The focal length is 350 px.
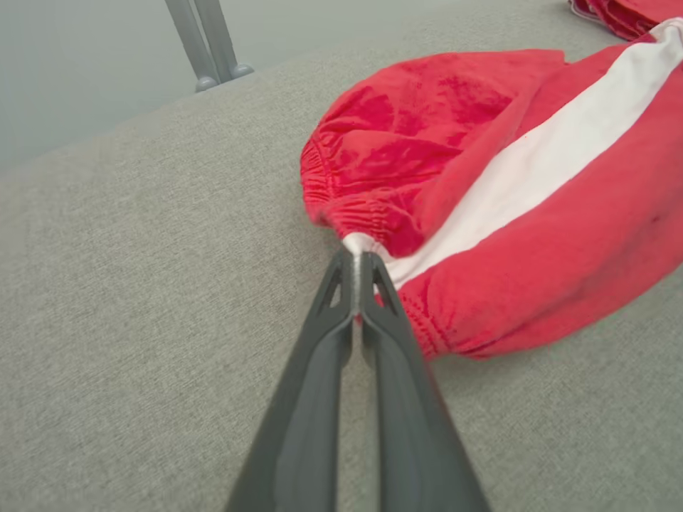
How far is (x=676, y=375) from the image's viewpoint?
0.17 meters

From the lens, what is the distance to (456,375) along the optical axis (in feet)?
0.56

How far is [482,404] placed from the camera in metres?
0.17

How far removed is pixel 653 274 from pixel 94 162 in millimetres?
391

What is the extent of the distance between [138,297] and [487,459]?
19.9 centimetres

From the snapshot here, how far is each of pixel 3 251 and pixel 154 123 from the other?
15.7 cm

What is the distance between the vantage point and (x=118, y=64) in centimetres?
51.2

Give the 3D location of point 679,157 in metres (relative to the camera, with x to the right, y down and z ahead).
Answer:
(0.185, -0.054, 0.180)

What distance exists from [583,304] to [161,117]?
356 millimetres

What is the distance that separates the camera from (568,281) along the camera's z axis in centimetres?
14.6

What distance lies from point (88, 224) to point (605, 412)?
325 mm

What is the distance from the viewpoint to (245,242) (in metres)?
0.21

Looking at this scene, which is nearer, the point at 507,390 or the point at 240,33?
the point at 507,390

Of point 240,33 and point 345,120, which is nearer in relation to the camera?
point 345,120

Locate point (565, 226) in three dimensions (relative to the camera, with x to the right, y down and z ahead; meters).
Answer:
(0.100, -0.013, 0.152)

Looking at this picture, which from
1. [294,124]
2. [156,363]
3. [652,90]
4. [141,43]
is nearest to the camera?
[156,363]

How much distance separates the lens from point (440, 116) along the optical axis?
0.23 m

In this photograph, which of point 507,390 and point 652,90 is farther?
point 652,90

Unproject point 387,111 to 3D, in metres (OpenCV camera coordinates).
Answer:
(0.029, -0.092, 0.215)

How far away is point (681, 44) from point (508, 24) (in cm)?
21.0

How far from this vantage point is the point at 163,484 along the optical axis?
0.15 meters

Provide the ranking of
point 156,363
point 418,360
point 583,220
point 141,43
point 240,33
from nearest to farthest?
point 418,360, point 583,220, point 156,363, point 141,43, point 240,33

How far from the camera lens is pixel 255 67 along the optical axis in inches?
24.89
